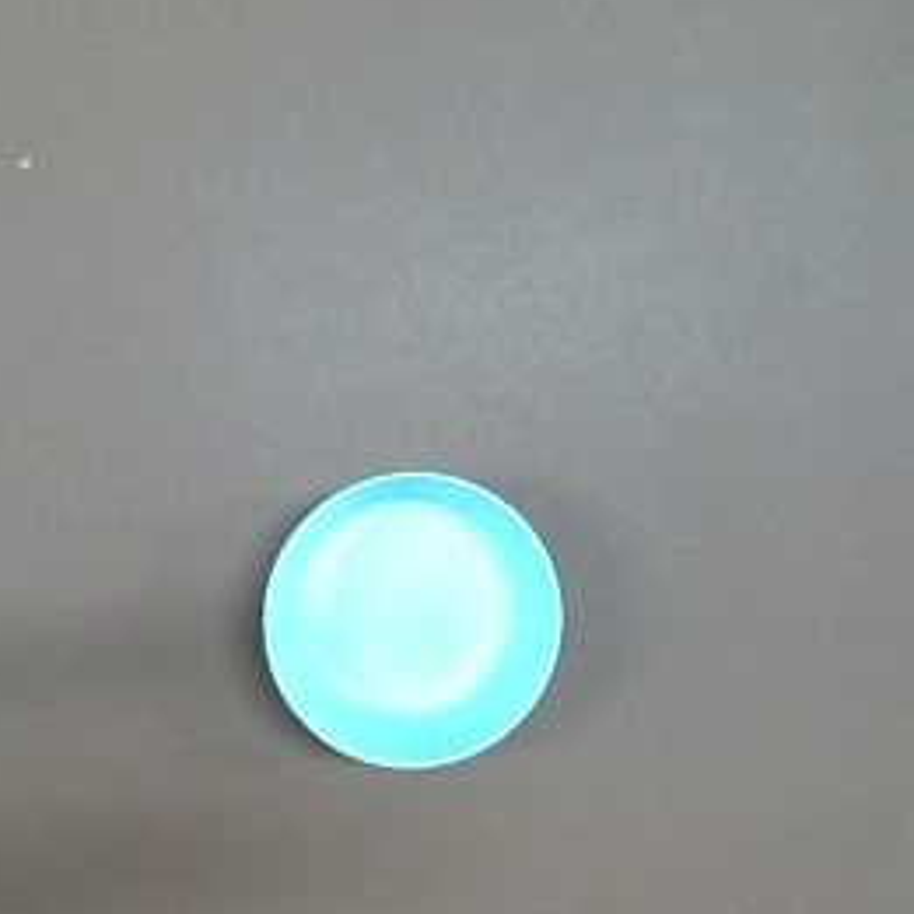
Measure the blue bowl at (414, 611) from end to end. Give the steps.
Real span ≈ 12.3 cm
Edge pixels: (264, 621), (562, 621)
Span in the image = 562 - 264 = 298 px
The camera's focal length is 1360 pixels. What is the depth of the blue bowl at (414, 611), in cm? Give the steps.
Distance = focal length × real span / span in the image = 1360 × 12.3 / 298 = 56.1 cm
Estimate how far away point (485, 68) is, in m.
0.546
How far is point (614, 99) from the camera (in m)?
0.549
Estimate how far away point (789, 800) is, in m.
0.599
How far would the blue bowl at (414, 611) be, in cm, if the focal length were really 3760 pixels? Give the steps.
Distance = focal length × real span / span in the image = 3760 × 12.3 / 298 = 155.2 cm
